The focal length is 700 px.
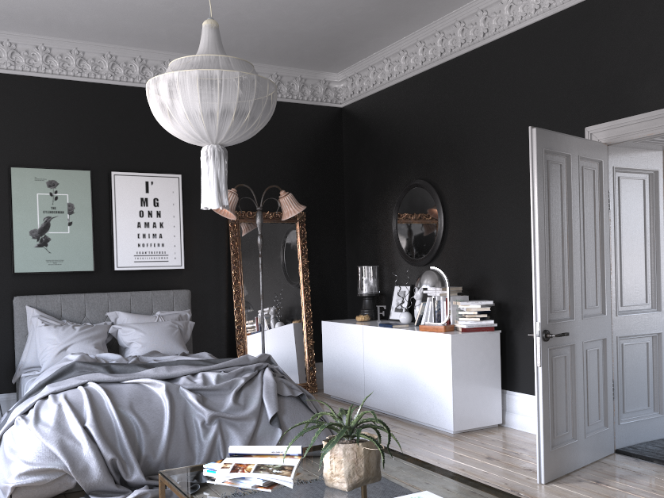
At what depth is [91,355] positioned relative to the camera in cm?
622

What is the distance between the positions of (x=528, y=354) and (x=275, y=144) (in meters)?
4.04

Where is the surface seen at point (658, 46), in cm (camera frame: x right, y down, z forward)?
(230, -143, 501)

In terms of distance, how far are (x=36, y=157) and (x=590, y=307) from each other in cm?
551

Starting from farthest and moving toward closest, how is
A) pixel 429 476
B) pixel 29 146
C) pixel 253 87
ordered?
pixel 29 146 → pixel 253 87 → pixel 429 476

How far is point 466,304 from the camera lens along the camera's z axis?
20.5 ft

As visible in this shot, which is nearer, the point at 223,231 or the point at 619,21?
the point at 619,21

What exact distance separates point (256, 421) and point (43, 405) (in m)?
1.49

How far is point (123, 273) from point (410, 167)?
10.9 feet

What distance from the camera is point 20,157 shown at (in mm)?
7172

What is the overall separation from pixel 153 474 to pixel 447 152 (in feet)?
13.7

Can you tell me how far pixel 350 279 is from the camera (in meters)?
8.85

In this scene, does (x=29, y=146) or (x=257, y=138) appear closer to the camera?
(x=29, y=146)

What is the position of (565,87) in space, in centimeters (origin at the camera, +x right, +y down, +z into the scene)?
(189, -131, 576)

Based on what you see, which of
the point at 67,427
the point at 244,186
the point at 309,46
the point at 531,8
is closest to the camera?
the point at 67,427

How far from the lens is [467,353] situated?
6100mm

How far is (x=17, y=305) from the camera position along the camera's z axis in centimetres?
695

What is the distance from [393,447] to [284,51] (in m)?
4.54

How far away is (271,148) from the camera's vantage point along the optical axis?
27.9ft

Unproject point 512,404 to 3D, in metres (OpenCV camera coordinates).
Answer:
(1.63, 1.40, 6.25)

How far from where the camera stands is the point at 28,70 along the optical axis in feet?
23.7

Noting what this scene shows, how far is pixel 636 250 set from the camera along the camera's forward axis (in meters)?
5.62
